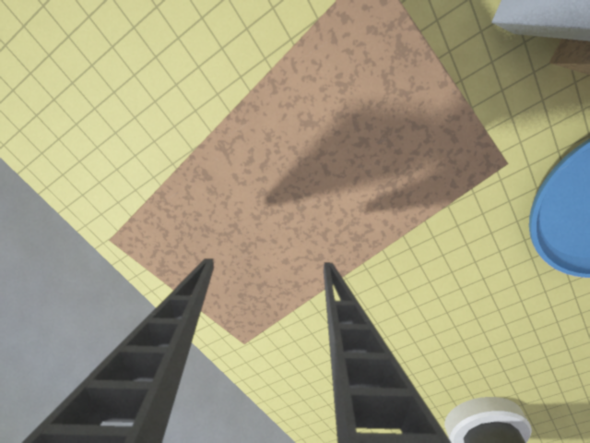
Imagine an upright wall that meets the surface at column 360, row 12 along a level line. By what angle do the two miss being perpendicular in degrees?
0
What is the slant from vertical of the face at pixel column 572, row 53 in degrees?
0
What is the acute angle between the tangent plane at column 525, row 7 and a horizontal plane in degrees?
59
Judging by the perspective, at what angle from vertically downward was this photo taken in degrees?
27
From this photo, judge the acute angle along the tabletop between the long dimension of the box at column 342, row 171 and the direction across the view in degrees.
43
